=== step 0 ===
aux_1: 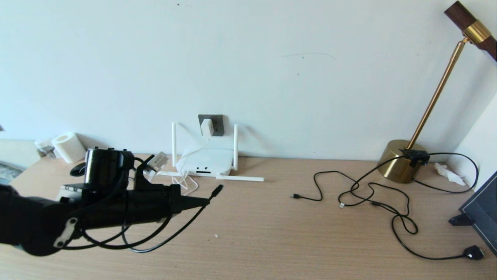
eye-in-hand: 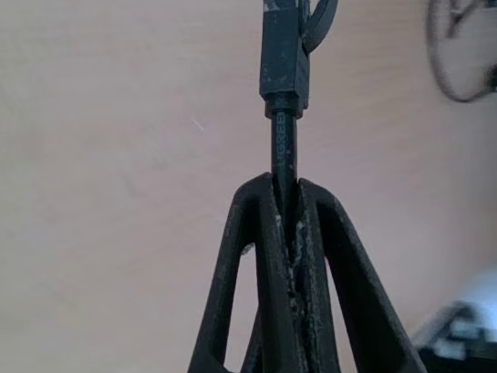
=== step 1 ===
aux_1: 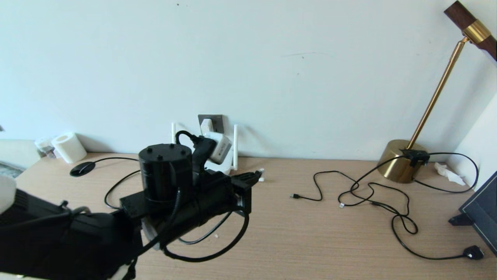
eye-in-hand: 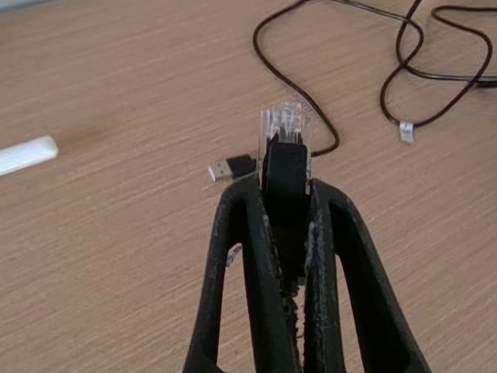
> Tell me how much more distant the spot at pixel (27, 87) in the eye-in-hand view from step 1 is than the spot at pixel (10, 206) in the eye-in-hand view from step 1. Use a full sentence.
With the spot at pixel (10, 206) in the eye-in-hand view from step 1 set to zero depth, the spot at pixel (27, 87) in the eye-in-hand view from step 1 sits at 5.2 cm.
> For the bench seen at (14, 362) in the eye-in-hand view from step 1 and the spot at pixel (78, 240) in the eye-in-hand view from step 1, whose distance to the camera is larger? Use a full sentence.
Between the spot at pixel (78, 240) in the eye-in-hand view from step 1 and the bench seen at (14, 362) in the eye-in-hand view from step 1, the one that lies farther from the camera is the spot at pixel (78, 240) in the eye-in-hand view from step 1.
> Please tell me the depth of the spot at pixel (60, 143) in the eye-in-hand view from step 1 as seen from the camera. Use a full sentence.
By my estimate, the spot at pixel (60, 143) in the eye-in-hand view from step 1 is 37.0 cm from the camera.
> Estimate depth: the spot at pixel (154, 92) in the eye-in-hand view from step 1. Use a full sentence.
The camera's distance to the spot at pixel (154, 92) in the eye-in-hand view from step 1 comes out to 41.1 cm.
